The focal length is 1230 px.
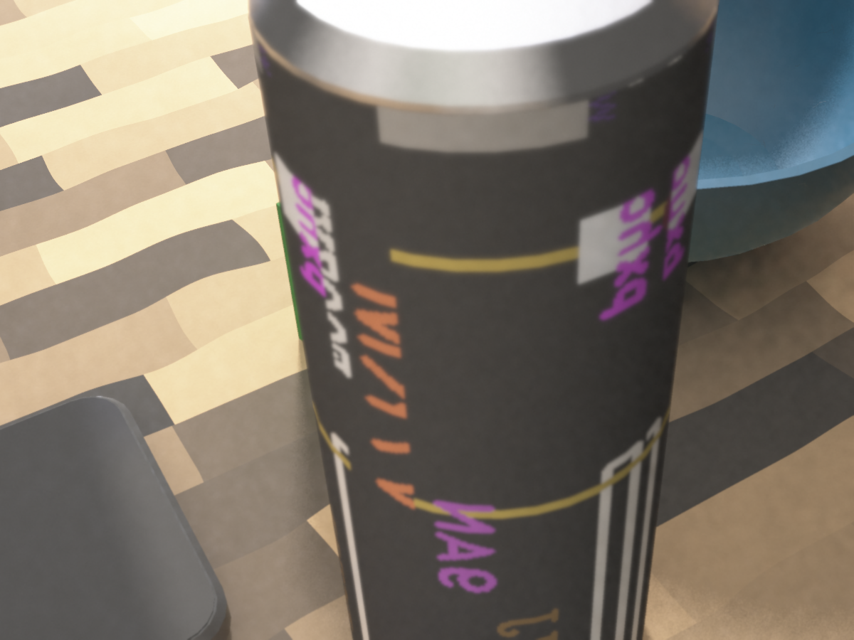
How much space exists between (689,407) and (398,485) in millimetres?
117

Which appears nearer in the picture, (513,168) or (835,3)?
(513,168)

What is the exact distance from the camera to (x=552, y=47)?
12.1 centimetres

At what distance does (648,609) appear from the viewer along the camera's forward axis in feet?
0.75

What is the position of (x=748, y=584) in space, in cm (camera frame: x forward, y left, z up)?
(23.1, -6.0, -5.0)

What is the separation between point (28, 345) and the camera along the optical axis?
290mm

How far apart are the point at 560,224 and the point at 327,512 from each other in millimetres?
132

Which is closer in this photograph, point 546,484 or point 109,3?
point 546,484

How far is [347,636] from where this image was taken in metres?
0.23

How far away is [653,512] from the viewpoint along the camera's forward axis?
0.614ft

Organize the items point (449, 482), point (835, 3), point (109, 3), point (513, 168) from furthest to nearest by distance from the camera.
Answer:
1. point (109, 3)
2. point (835, 3)
3. point (449, 482)
4. point (513, 168)

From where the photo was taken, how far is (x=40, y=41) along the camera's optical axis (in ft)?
1.30

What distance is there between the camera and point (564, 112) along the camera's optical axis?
0.12 m

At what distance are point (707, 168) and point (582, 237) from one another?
7.79 inches

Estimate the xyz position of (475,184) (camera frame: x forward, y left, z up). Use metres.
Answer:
(0.127, -0.005, 0.014)

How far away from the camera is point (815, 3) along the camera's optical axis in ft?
1.05

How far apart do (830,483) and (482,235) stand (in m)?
0.14

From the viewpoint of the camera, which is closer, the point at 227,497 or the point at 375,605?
the point at 375,605

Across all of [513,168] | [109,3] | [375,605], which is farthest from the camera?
[109,3]

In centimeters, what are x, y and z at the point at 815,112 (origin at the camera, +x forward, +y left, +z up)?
(31.8, -10.0, 5.4)

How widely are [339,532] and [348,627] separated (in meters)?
0.04

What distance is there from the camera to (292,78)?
0.423ft

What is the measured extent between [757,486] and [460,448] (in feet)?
0.37
